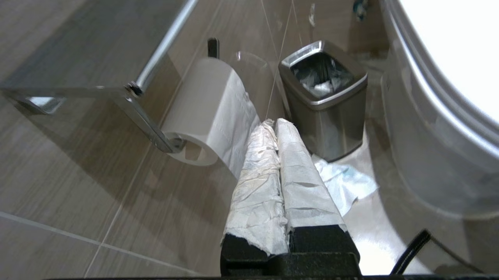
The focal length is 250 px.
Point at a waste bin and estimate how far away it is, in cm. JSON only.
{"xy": [324, 97], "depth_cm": 64.1}
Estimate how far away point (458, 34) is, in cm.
39.2
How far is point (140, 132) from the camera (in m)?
0.28
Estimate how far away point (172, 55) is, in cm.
32.3
